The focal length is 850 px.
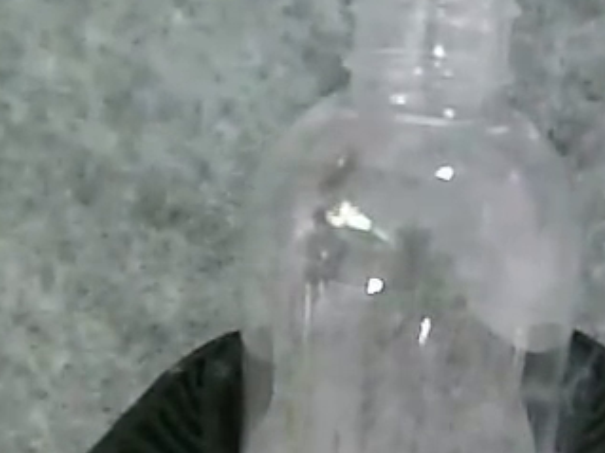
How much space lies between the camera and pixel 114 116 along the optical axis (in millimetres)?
117

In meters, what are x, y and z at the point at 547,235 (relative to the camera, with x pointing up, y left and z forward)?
(-0.001, -0.034, 0.117)

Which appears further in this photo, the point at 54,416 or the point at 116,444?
the point at 54,416

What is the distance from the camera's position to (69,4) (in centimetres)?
11.3

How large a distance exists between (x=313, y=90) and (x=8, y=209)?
1.71 inches

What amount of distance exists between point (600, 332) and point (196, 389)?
63 millimetres

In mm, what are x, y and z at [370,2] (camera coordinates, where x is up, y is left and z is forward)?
(29, -9, 111)

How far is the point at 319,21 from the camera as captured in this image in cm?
11.4

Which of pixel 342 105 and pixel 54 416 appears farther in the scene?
pixel 54 416

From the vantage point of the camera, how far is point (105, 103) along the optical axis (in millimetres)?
117

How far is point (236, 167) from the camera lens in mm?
120

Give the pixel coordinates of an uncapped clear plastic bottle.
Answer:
(410, 256)

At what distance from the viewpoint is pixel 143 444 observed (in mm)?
104

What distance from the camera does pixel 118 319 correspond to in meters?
0.13

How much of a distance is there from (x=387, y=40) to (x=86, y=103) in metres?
0.04

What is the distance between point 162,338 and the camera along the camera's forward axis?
0.13m
